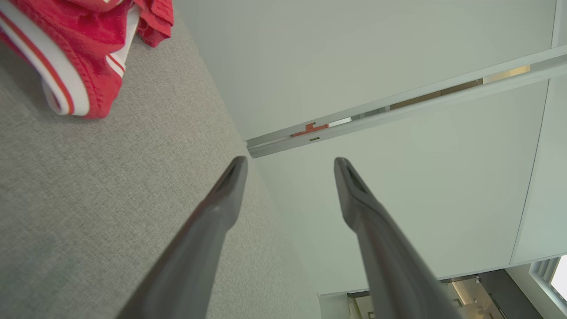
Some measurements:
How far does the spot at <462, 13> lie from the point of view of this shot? Around 57.0 centimetres.
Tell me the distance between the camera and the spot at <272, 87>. Around 70.6 centimetres.
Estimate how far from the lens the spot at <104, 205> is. Around 16.4 centimetres.
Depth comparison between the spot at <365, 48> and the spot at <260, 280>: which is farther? The spot at <365, 48>.
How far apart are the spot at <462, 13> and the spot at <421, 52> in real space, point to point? Around 13.3 centimetres.
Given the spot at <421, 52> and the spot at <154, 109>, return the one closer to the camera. The spot at <154, 109>.
